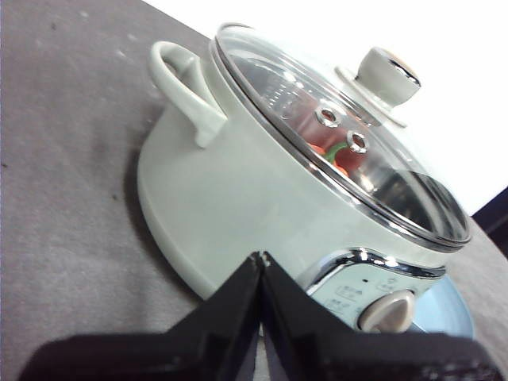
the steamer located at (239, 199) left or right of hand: Left.
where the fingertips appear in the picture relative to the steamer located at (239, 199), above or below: Below.
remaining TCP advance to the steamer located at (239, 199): 8.4 cm.
